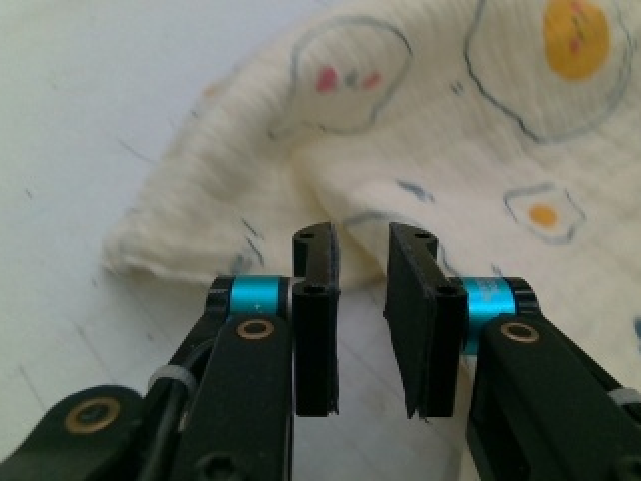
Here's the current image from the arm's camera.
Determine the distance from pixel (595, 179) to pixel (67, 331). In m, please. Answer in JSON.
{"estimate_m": 0.209}
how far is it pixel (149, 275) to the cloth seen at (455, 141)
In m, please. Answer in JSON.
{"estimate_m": 0.125}
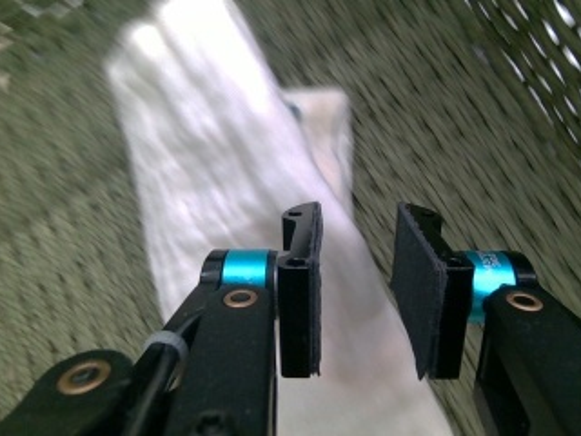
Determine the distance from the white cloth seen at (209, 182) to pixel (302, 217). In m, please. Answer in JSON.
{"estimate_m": 0.074}
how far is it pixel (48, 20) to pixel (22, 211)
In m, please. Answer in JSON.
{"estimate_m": 0.086}
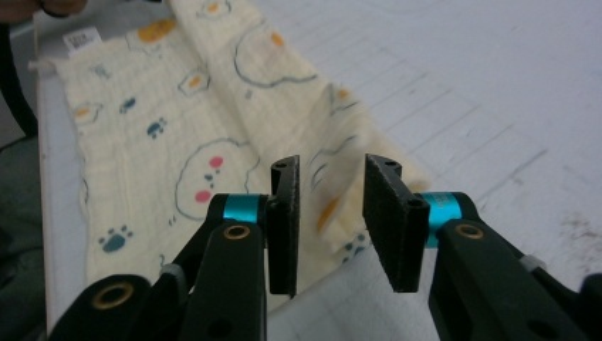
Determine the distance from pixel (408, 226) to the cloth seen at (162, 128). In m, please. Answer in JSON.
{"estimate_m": 0.190}
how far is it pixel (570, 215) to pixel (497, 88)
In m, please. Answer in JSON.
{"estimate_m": 0.080}
